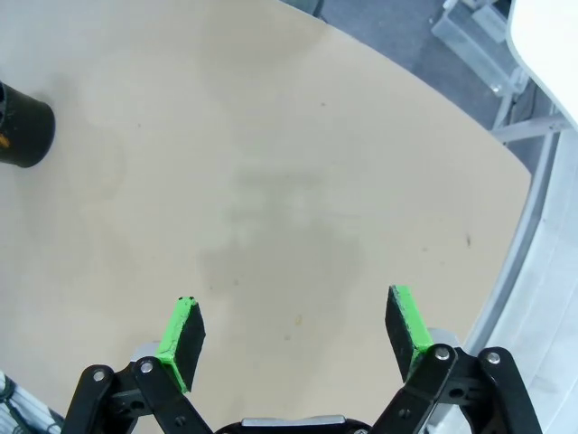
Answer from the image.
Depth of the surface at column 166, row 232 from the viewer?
31.9 cm.

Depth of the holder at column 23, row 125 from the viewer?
23.5 cm.

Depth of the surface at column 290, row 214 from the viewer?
33.6 cm.

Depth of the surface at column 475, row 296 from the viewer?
37.2 cm.

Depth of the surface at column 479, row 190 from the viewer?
36.5 cm.

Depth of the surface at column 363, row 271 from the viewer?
34.9 cm.

